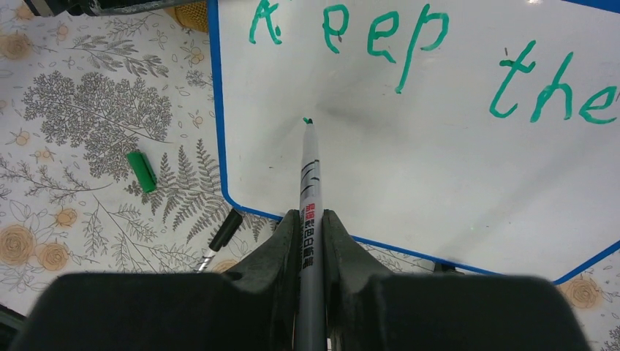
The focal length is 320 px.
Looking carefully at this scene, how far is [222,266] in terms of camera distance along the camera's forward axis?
0.988 ft

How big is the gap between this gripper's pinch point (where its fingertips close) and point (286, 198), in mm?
114

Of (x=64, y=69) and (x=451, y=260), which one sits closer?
(x=451, y=260)

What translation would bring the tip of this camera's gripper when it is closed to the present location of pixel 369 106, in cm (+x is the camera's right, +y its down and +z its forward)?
(3.5, -6.2, 4.0)

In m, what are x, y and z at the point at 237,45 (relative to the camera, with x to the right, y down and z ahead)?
(-0.043, -0.077, 0.181)

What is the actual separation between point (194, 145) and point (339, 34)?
0.201 meters

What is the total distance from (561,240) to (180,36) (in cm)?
38.3

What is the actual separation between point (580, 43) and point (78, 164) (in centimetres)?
39.7

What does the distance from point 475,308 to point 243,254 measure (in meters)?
0.290

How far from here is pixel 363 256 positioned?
3.54 inches

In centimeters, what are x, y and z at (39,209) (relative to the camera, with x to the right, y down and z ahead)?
(-27.1, 3.0, 30.9)

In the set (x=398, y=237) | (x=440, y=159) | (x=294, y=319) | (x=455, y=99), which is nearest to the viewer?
(x=294, y=319)

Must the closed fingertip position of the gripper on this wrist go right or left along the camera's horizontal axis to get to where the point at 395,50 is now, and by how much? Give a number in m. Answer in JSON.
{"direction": "right", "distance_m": 0.044}

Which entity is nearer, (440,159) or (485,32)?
(485,32)

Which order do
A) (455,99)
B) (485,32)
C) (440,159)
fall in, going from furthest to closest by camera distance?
(440,159) > (455,99) > (485,32)

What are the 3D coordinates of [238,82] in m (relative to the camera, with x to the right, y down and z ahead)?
(-0.047, -0.060, 0.197)

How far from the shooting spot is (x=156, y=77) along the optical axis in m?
0.318

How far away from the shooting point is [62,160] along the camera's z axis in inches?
12.32

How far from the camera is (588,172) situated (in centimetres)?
18.7

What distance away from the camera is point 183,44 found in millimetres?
321

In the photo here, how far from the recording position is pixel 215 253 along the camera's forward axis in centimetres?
30.1

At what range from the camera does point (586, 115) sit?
6.51 inches

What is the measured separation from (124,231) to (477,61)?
32.4 centimetres

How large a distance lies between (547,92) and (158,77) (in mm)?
324

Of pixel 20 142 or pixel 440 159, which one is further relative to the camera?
pixel 20 142

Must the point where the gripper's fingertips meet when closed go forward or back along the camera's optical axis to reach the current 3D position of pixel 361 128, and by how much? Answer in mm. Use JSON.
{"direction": "forward", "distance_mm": 52}

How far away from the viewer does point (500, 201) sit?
0.216 meters
